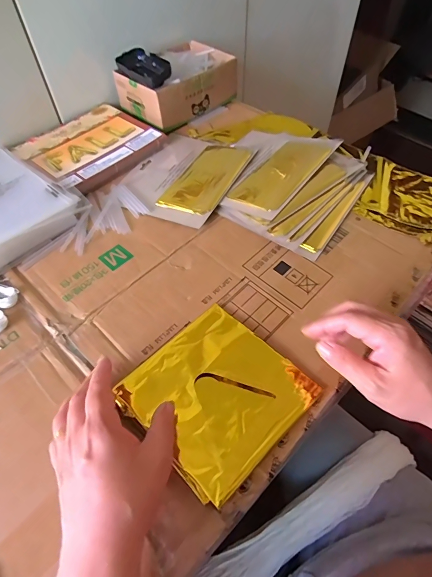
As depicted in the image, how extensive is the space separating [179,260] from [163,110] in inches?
11.71

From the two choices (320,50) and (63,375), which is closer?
(63,375)

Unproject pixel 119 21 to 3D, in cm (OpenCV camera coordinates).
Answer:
(-21.5, -59.4, 79.0)

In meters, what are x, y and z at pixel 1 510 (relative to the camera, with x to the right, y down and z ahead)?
(-0.174, 0.180, 0.288)

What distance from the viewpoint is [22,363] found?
0.368 meters

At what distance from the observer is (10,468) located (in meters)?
0.308

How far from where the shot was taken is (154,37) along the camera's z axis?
0.819 m

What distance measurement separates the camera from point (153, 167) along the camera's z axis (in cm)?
56.1

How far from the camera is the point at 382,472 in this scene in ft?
1.476

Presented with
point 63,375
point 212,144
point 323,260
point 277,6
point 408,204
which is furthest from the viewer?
point 277,6

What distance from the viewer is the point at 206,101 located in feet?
2.082

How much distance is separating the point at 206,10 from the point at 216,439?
0.882 m

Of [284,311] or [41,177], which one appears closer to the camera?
[284,311]

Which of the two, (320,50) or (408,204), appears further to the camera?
(320,50)

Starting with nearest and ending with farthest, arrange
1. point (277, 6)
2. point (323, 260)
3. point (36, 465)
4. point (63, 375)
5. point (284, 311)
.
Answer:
point (36, 465), point (63, 375), point (284, 311), point (323, 260), point (277, 6)

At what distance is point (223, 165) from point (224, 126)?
4.89 inches

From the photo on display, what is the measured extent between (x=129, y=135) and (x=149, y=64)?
0.442 ft

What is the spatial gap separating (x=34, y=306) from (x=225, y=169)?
32.4 centimetres

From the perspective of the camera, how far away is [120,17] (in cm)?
78.3

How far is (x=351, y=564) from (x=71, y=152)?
644 mm

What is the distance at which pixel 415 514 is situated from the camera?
419mm

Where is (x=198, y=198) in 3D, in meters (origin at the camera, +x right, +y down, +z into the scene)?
(-0.024, -0.125, 0.491)

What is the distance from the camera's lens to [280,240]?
44.7 cm
